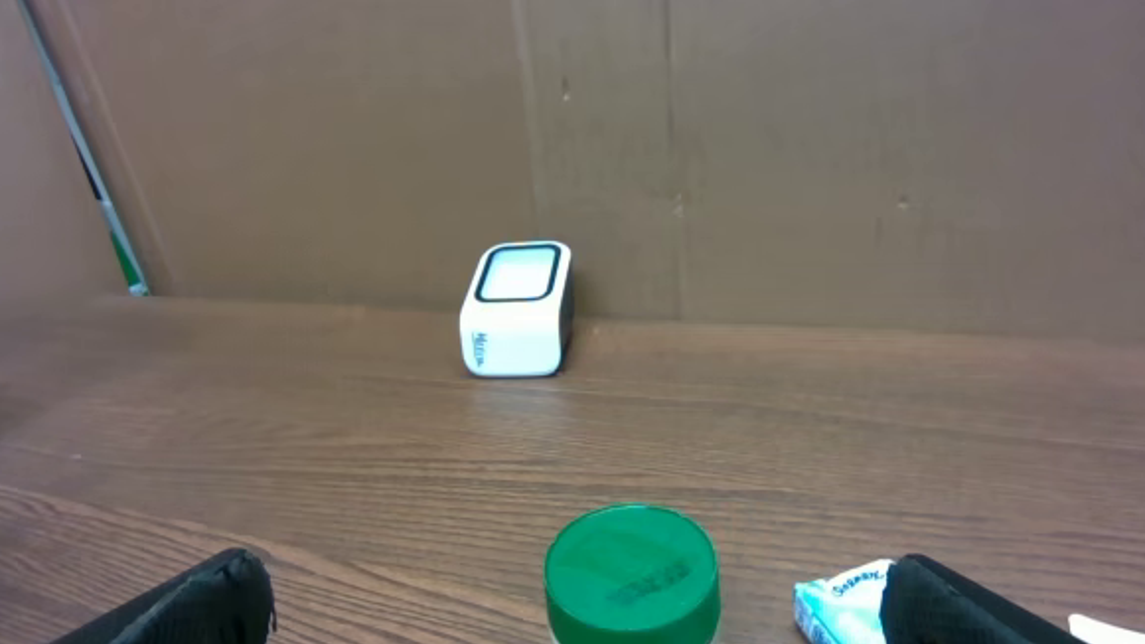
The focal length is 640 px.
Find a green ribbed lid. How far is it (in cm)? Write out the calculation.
Position in the image: (632, 562)
Edge pixels: (545, 590), (717, 590)
Size in pixels = 717 - 545 = 172 px
Physical size: about 6.1 cm
Distance = focal length * physical size / size in pixels = 640 * 6.1 / 172 = 22.7 cm
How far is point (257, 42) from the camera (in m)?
0.701
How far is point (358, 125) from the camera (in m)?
0.698
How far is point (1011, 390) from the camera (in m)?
0.467
